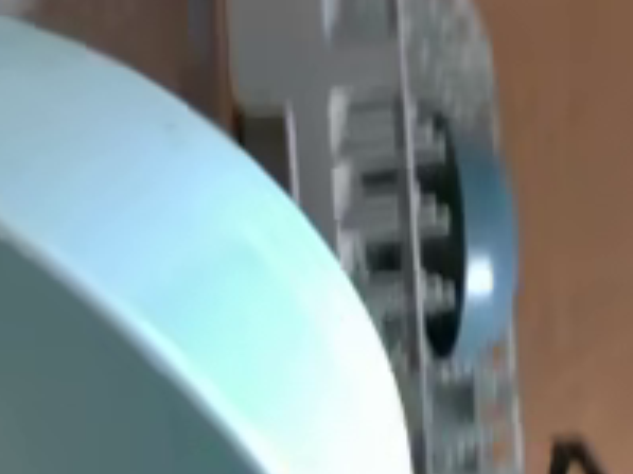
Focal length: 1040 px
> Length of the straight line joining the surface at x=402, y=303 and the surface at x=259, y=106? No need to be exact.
14 centimeters
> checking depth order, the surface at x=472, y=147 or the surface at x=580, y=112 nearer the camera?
the surface at x=472, y=147
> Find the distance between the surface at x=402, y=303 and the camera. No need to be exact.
56 centimeters
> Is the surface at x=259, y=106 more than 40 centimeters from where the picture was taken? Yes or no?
yes
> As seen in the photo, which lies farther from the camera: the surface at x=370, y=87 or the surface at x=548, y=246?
the surface at x=548, y=246
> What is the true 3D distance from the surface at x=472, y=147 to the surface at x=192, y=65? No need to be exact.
29 centimeters
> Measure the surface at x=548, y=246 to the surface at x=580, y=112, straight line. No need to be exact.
15 centimeters
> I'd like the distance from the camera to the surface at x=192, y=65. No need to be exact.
54 centimeters
